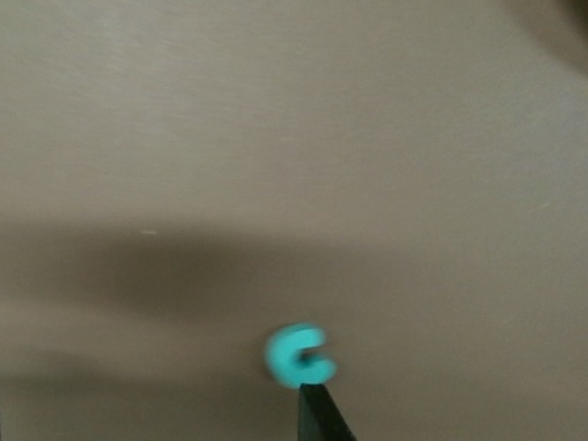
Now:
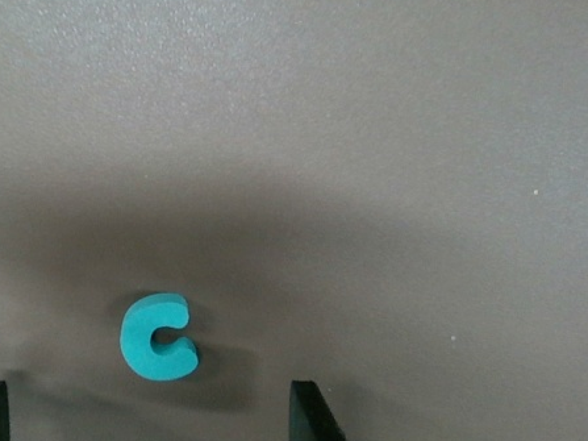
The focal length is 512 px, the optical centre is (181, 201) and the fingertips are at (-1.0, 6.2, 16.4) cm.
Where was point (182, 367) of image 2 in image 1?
[317, 377]
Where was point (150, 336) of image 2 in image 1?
[294, 354]
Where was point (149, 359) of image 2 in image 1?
[292, 370]
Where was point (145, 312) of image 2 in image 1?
[290, 338]
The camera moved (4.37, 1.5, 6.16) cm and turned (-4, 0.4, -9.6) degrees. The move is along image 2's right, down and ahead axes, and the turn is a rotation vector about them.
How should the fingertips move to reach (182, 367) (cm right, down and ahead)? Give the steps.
Same point in image 1: (317, 377)
Lens distortion: small
Corrected for the turn = (317, 377) rotated by (4, -0.4, 9.6) degrees = (283, 357)
Disparity in x = 283 - 182 = 101 px
Pixels from centre = 283 - 181 = 102 px
Depth = (focal length × move right - pixels from centre × move ahead) / disparity = (512 × 4.37 - 102 × 6.16) / 101 = (2237.44 - 628.32) / 101 = 1609.12 / 101 = 15.9 cm
Right of the camera = (x - centre x) × depth / focal length = (182 - 181) × 15.9 / 512 = 0.0 cm
Down from the camera = (y - centre y) × depth / focal length = (367 - 201) × 15.9 / 512 = 5.2 cm
Offset = (right, down, depth) - fingertips = (0.0, 5.2, 15.9) - (-1.0, 6.2, 16.4) = (1.0, -1.0, -0.5) cm
Between the fingers? maybe
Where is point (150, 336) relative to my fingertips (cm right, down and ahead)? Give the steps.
Same point in image 1: (294, 354)
Lens distortion: small
Corrected for the turn = (294, 354) rotated by (4, -0.4, 9.6) degrees = (265, 332)
Disparity in x = 265 - 150 = 115 px
Pixels from centre = 265 - 181 = 84 px
Depth = (focal length × move right - pixels from centre × move ahead) / disparity = (512 × 4.37 - 84 × 6.16) / 115 = (2237.44 - 517.44) / 115 = 1720 / 115 = 15.0 cm
Right of the camera = (x - centre x) × depth / focal length = (150 - 181) × 15.0 / 512 = -0.9 cm
Down from the camera = (y - centre y) × depth / focal length = (336 - 201) × 15.0 / 512 = 4.0 cm
Offset = (right, down, depth) - fingertips = (-0.9, 4.0, 15.0) - (-1.0, 6.2, 16.4) = (0.1, -2.2, -1.4) cm
Between the fingers? no
